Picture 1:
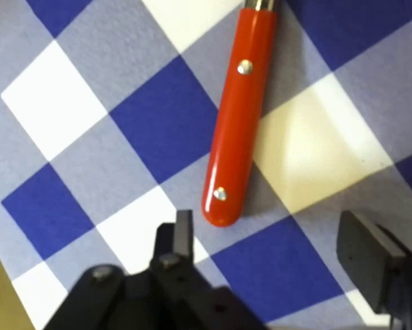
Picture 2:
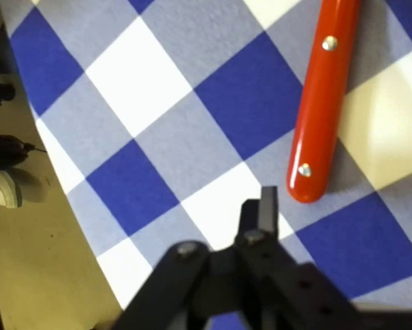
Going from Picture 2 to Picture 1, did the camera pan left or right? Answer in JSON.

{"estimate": "right"}

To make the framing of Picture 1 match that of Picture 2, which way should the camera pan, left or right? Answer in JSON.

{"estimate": "left"}

